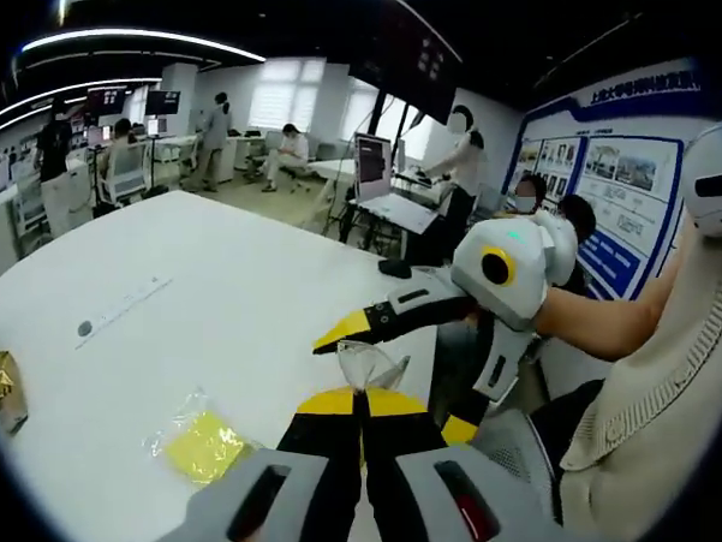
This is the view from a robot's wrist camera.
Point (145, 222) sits 0.62 m from the camera.
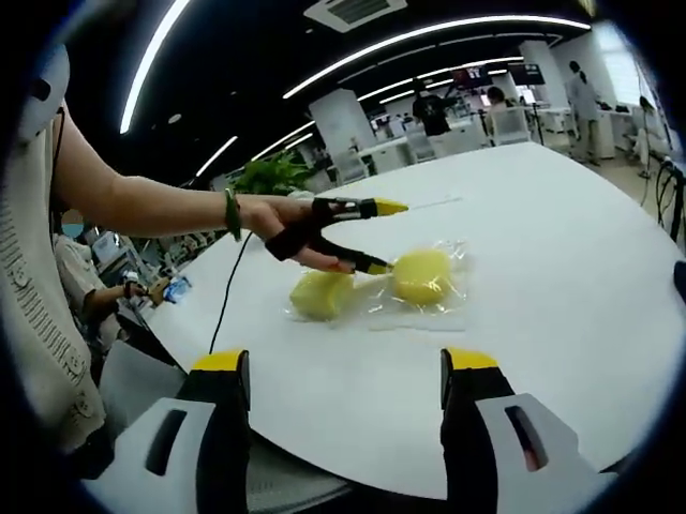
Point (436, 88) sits 4.16 m from the camera.
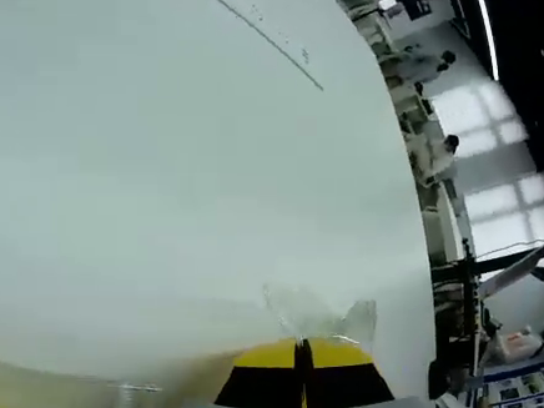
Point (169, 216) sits 0.12 m from the camera.
